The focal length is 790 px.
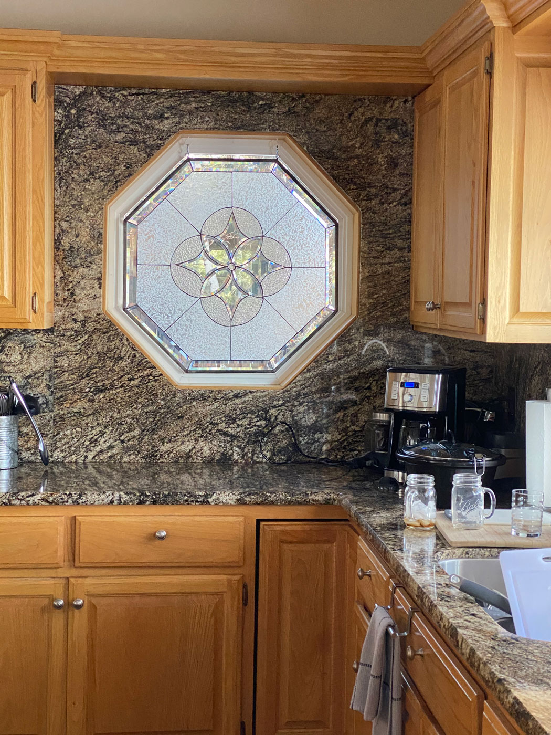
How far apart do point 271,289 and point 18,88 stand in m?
1.15

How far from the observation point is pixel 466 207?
7.72 feet

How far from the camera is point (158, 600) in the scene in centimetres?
252

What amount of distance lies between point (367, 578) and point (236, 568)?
0.50m

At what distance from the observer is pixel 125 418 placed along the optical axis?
3.04 metres

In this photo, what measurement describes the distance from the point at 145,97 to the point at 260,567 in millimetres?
1764

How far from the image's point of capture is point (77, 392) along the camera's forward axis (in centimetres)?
301

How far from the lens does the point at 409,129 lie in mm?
3020

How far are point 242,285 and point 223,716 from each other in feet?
5.09

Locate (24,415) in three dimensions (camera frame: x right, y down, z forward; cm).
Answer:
(-95, 18, 298)

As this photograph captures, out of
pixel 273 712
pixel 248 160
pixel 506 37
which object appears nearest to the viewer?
pixel 506 37

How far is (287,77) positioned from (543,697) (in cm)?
222

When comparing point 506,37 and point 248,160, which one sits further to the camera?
point 248,160

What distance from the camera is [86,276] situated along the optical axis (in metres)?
3.00

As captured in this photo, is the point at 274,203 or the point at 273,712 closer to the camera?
the point at 273,712

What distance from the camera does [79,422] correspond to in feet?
9.91

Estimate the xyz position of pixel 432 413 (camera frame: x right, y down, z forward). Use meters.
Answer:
(0.52, 0.15, 2.63)

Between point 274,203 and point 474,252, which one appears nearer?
point 474,252

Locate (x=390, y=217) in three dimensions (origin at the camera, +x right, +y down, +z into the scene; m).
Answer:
(0.45, -0.58, 3.05)

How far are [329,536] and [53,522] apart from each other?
34.6 inches

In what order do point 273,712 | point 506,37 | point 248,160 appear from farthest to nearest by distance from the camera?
point 248,160, point 273,712, point 506,37

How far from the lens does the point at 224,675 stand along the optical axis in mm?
2553

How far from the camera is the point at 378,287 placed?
10.1 feet
